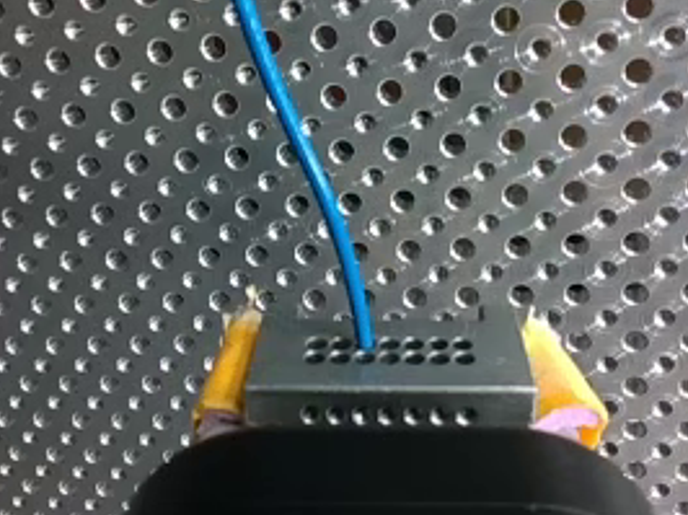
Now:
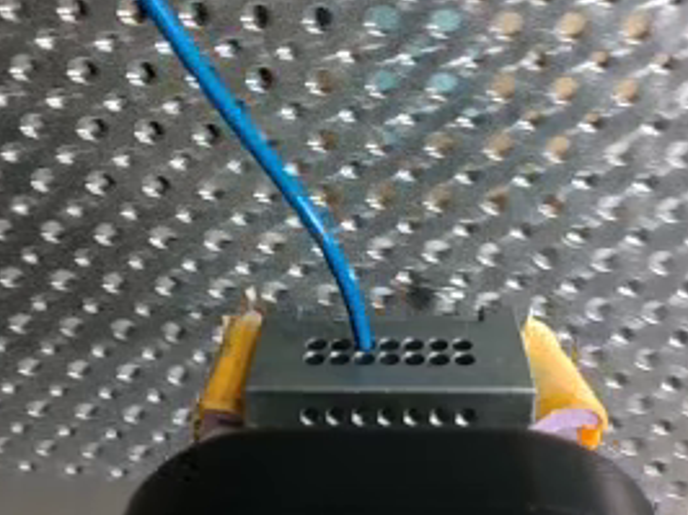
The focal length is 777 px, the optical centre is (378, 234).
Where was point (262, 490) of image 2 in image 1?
on the gripper
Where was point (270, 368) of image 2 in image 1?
on the gripper
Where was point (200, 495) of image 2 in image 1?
on the gripper
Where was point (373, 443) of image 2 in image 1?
on the gripper
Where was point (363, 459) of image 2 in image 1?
on the gripper
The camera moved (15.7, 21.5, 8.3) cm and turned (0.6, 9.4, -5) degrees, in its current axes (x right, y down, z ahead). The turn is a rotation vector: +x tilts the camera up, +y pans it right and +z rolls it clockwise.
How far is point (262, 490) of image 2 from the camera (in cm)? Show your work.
In image 1: it moves with the camera, so can't triangulate
Depth ≈ 7.9 cm
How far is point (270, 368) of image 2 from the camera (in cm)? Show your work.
In image 1: it moves with the camera, so can't triangulate
Depth ≈ 11.5 cm
